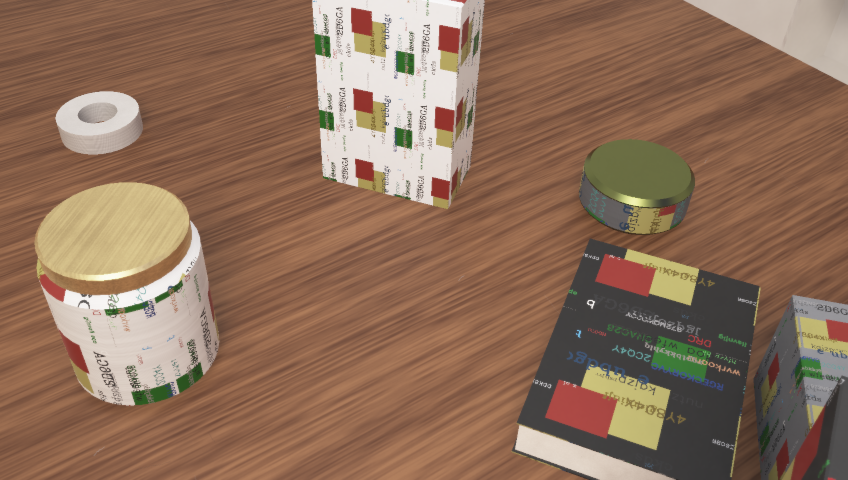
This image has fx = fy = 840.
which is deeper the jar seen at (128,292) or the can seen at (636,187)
The can.
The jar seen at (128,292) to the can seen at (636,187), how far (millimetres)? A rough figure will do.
Around 371 mm.
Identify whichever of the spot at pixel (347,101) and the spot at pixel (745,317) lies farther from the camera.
The spot at pixel (347,101).
